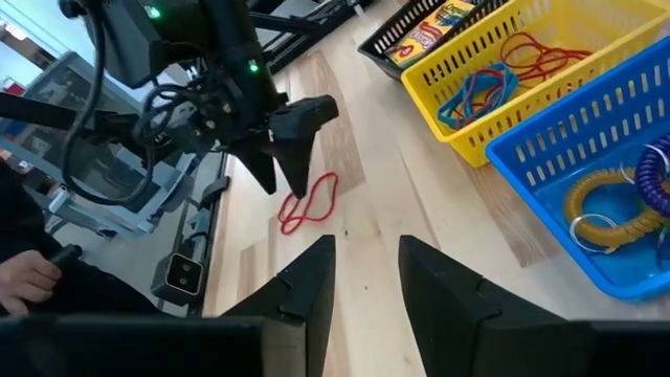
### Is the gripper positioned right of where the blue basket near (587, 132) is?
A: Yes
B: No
B: No

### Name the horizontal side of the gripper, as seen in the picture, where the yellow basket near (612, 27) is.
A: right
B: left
A: right

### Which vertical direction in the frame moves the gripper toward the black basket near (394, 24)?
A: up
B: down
A: up

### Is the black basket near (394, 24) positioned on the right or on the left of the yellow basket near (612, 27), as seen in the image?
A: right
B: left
B: left

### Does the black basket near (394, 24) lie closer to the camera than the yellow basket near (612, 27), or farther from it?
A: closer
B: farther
B: farther

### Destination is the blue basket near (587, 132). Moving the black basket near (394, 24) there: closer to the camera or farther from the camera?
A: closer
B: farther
A: closer

